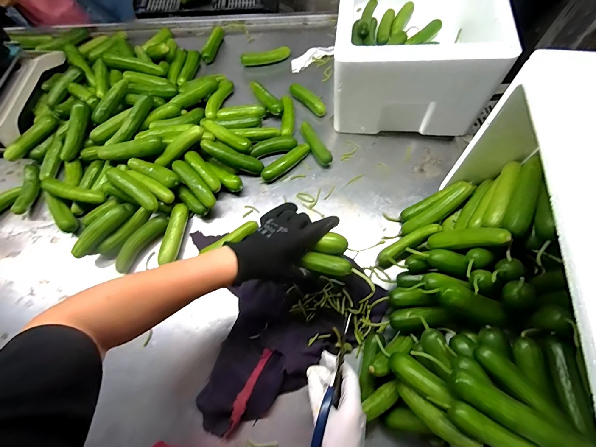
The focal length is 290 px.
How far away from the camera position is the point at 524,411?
1.047 feet

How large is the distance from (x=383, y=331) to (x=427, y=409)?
0.14 metres

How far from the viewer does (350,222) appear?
0.59 m

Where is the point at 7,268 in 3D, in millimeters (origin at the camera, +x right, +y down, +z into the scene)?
(-576, 89, 568)

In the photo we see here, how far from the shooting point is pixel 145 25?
2.838 ft

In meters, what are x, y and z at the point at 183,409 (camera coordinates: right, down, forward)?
(-0.184, 0.299, 0.464)

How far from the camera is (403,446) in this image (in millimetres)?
439

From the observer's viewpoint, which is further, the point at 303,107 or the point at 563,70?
the point at 303,107

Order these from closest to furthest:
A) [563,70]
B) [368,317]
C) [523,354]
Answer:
[563,70], [523,354], [368,317]

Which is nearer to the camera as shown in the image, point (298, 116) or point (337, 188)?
point (337, 188)

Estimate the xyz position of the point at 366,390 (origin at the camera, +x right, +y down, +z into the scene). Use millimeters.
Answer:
(104, 253, 443)

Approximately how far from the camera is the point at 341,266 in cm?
38.7

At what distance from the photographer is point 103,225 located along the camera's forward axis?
530mm

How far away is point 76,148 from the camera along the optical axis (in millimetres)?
634

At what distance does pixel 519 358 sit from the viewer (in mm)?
383

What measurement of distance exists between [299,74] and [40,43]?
752mm

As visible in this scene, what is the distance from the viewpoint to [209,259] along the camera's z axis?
365mm

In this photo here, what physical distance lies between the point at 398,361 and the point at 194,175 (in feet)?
1.56

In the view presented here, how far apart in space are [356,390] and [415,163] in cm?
48.1

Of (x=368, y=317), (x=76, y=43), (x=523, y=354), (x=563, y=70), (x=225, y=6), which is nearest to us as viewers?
(x=563, y=70)

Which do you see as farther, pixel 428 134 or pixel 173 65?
pixel 173 65

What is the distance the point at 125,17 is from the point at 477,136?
102.4 cm

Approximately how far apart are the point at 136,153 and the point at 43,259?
288 mm
